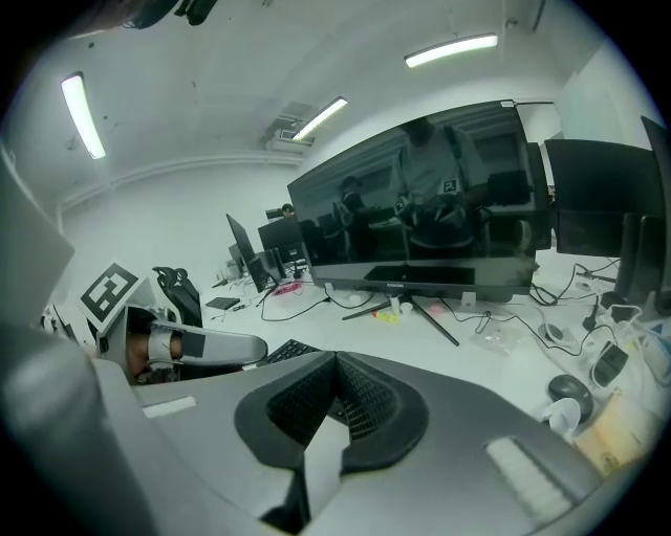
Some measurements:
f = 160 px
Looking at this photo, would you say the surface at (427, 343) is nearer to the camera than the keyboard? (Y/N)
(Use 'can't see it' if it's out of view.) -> Y
